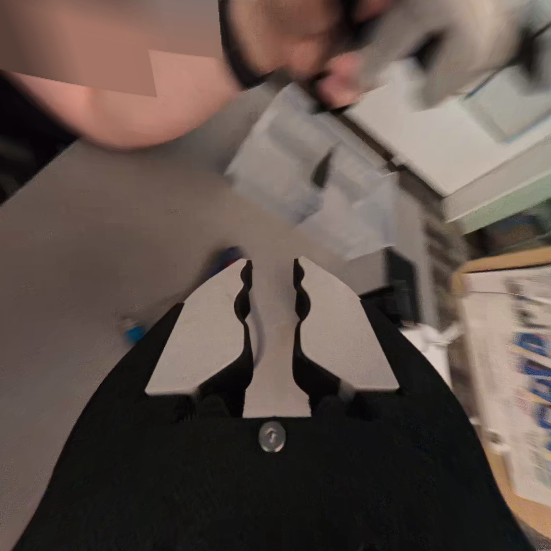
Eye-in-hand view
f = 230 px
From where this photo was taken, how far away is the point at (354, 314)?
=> 8.8 cm.
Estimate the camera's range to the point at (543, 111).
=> 222.5 cm.
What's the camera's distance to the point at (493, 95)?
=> 219.6 cm.
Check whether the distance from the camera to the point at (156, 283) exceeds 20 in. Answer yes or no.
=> No.
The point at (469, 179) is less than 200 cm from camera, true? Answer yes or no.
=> No.
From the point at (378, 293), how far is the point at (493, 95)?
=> 324.6 cm.
